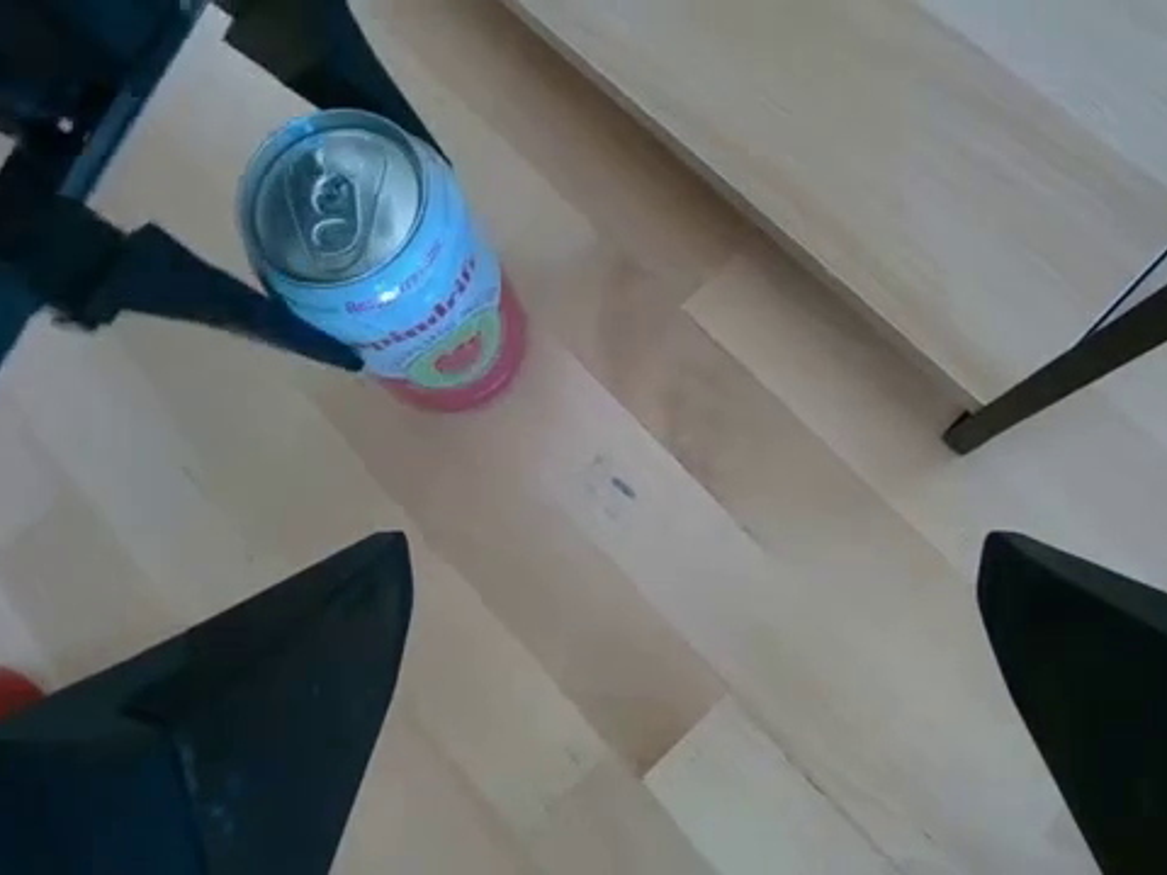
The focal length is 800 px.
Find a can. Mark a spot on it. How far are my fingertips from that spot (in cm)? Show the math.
Where the fingertips would meet: at (713, 574), depth ≈ 10.9 cm
Can: at (375, 258), depth ≈ 21.8 cm
Forward = object depth - fingertip depth = 21.8 - 10.9 = 10.9 cm
Right of the fingertips ≈ -8.2 cm
Down from the fingertips ≈ -6.8 cm
Straight-line distance = √(forward² + right² + down²) = √(10.9² + (-8.2)² + (-6.8)²) = 15.2 cm
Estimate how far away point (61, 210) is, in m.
0.18
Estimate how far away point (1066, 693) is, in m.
0.09
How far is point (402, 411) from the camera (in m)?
0.33
